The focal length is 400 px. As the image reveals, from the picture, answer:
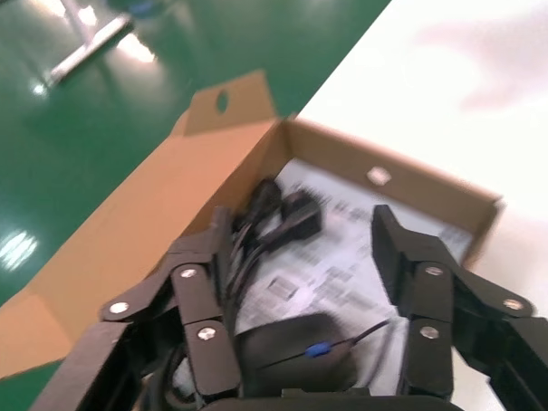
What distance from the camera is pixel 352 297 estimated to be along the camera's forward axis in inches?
11.55

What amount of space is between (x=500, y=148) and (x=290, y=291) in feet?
0.770

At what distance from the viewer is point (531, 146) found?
1.161 ft

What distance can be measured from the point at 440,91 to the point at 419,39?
93 millimetres

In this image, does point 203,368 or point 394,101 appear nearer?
point 203,368

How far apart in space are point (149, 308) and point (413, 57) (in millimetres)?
434

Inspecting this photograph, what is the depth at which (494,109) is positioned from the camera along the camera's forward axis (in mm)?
384

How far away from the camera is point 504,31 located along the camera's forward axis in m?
0.447

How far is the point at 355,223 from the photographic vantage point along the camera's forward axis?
330 mm

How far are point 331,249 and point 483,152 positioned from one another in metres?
0.172

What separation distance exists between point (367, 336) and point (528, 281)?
12.7cm

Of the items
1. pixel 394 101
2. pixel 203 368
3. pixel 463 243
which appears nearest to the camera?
pixel 203 368

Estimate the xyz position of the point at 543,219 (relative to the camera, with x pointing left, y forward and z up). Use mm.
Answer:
(-216, 311, -11)

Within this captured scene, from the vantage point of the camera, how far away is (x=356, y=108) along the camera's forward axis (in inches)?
16.21

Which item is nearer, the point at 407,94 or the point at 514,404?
the point at 514,404

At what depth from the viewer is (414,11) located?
19.46 inches

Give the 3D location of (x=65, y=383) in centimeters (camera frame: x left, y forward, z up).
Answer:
(4.3, 8.1, -3.7)

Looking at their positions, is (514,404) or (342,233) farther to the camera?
(342,233)

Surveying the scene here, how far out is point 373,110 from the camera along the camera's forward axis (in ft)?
1.331

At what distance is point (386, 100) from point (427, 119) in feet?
0.157

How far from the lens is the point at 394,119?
39.5cm

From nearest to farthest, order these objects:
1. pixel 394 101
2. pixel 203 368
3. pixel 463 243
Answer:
pixel 203 368, pixel 463 243, pixel 394 101

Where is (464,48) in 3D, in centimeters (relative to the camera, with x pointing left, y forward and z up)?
(-21.4, 44.0, 17.7)
